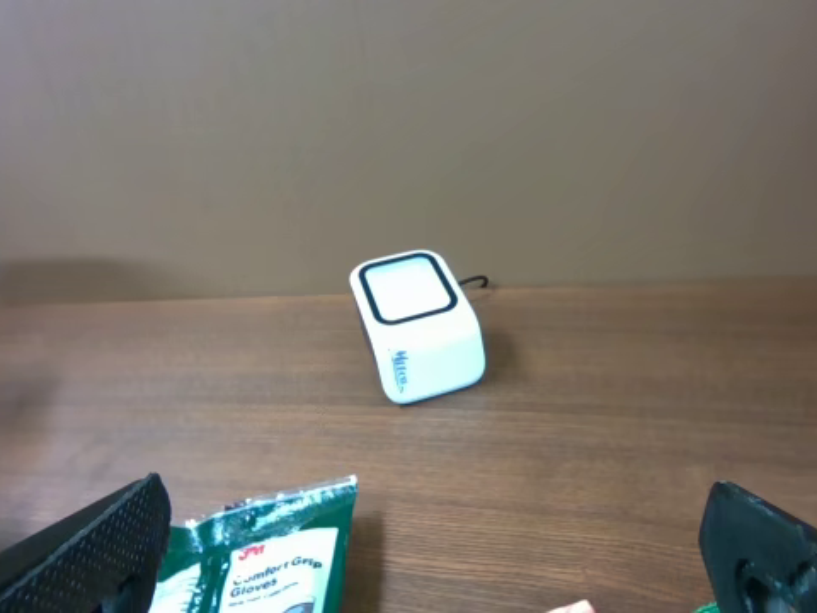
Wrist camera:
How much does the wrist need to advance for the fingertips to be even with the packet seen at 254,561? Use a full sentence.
For the fingertips to be even with the packet seen at 254,561, the arm must advance 13.8 cm.
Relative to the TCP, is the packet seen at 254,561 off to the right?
no
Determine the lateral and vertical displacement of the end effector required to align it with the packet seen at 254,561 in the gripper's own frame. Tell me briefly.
You'd move 9.8 cm to the left and 17.6 cm down.
